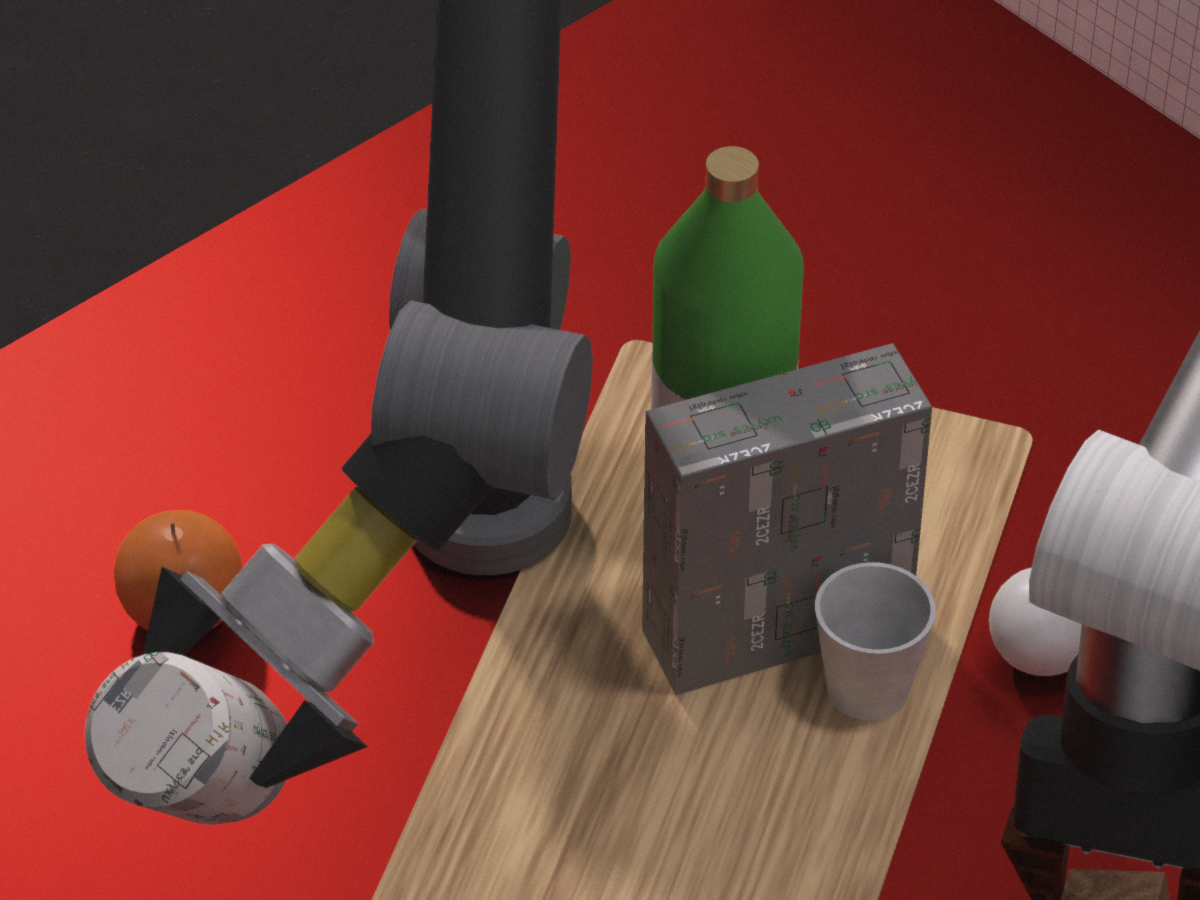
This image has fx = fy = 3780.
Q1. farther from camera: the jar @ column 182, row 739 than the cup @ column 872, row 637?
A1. no

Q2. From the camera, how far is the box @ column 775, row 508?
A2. 2.20 metres

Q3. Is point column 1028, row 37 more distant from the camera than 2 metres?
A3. yes

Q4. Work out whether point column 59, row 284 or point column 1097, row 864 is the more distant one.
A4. point column 59, row 284

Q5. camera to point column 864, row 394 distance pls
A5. 2.19 metres

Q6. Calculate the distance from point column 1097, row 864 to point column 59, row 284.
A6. 1.68 metres

